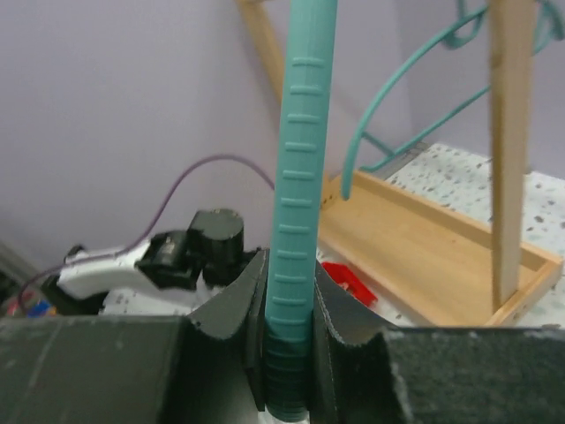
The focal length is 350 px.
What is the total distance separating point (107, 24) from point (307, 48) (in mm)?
698

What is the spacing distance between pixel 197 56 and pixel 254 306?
0.731 metres

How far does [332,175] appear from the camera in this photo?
1.005 metres

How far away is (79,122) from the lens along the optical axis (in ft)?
2.146

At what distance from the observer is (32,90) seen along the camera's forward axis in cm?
60.3

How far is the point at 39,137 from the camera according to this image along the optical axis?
634mm

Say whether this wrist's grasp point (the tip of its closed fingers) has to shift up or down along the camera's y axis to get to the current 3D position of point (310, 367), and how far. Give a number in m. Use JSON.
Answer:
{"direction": "down", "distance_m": 0.020}

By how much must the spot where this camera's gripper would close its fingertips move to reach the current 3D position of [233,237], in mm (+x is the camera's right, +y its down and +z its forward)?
(-66, 6, 271)

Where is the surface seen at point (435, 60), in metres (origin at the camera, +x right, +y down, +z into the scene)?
(0.370, -0.397, 0.871)

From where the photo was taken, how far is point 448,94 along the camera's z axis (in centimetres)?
90.4

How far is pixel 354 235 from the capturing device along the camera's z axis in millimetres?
870

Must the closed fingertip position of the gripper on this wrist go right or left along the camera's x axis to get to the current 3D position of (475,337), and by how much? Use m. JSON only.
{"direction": "right", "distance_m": 0.019}

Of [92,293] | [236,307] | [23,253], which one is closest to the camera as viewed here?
[236,307]

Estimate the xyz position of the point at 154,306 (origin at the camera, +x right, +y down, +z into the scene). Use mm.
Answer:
(-252, 165, 644)

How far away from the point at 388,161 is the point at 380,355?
1087mm

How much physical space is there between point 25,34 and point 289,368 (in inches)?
28.88

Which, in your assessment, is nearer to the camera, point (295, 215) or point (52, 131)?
point (295, 215)

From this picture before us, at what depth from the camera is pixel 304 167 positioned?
8.5cm

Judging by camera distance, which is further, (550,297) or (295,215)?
(550,297)

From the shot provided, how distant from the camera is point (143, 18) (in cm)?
63.3

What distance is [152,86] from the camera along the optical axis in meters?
0.688

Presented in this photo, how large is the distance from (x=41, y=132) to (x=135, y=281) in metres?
0.355

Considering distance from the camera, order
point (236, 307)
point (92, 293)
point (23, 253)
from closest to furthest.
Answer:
point (236, 307) < point (92, 293) < point (23, 253)

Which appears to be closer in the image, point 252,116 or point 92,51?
point 92,51

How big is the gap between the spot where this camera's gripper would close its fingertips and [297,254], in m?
0.062

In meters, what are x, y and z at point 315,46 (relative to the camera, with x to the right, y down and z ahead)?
(0.006, -0.039, 0.079)

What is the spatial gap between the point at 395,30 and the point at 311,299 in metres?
1.001
